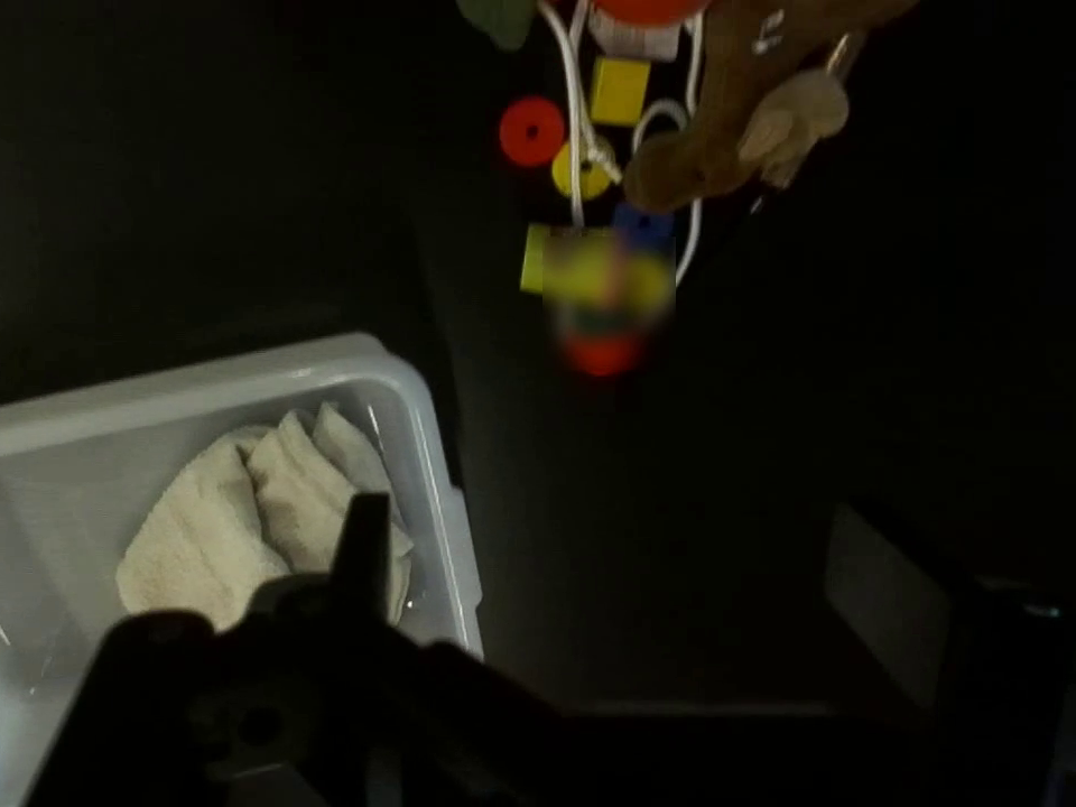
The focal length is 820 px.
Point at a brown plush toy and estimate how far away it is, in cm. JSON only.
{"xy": [764, 35], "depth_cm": 40.9}
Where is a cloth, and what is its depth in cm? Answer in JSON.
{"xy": [242, 525], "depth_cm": 46.3}
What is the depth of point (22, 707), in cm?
58.0
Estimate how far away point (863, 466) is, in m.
0.60
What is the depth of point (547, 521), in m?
0.59
